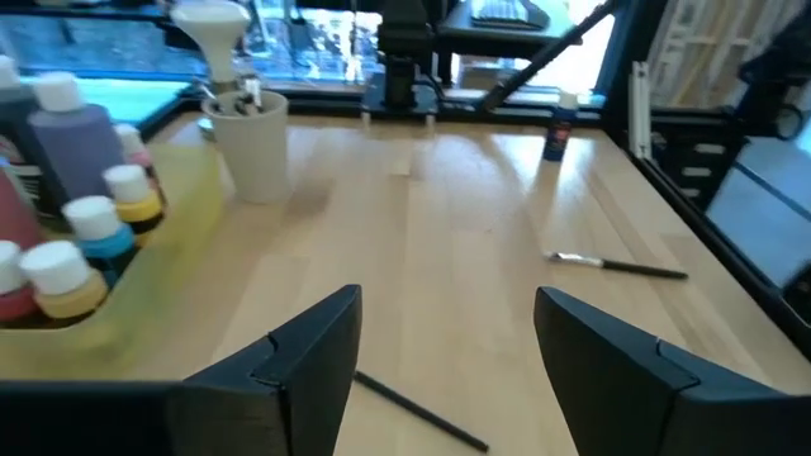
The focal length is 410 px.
1. Given the yellow tray @ (85, 350) and the cup, which one is farther from the end-effector's fingertips?
(1) the yellow tray
(2) the cup
(2) the cup
2. Seen in the photo, is the cup positioned left or right of the blue paint bottle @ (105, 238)?
(1) right
(2) left
(1) right
